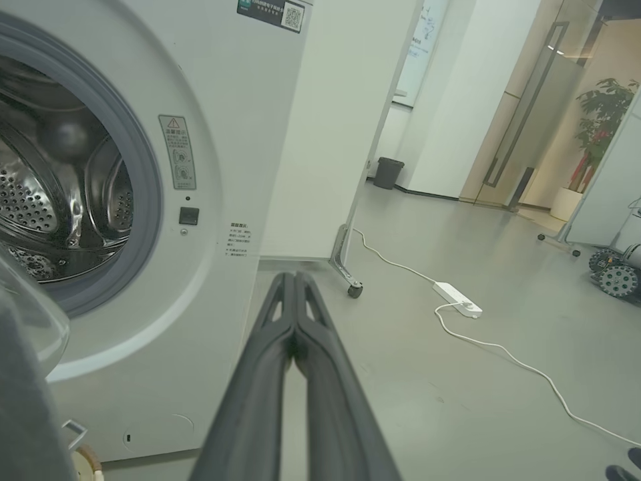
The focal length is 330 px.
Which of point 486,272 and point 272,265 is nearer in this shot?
point 272,265

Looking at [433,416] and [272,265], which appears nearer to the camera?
[433,416]

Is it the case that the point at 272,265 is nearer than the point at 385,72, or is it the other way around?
the point at 385,72

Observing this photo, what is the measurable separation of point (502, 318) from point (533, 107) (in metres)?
3.161

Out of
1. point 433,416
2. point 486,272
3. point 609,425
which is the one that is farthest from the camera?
point 486,272

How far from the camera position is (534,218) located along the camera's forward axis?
402.9 cm

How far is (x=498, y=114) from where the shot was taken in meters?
3.517

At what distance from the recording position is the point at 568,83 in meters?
3.569

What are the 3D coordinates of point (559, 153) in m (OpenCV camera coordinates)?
(2.740, -1.005, 3.935)

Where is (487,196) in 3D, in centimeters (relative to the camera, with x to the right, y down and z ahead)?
(191.6, -51.4, 395.4)

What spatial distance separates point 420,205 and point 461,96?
3.852 feet

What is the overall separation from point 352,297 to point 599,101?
13.149ft

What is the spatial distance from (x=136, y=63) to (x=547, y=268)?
8.644 feet

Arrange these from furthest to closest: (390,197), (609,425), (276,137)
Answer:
(390,197) → (609,425) → (276,137)

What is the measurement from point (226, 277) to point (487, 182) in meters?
4.067

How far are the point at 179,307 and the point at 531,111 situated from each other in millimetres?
4284

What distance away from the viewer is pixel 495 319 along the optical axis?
1.404 metres

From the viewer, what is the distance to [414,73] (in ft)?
11.062

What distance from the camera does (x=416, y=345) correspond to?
109.7cm

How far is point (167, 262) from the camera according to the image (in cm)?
38.4

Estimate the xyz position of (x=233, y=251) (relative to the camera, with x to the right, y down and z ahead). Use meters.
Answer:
(-0.106, 0.014, 0.395)

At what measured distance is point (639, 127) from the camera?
2.563 meters

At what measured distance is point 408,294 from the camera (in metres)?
1.415
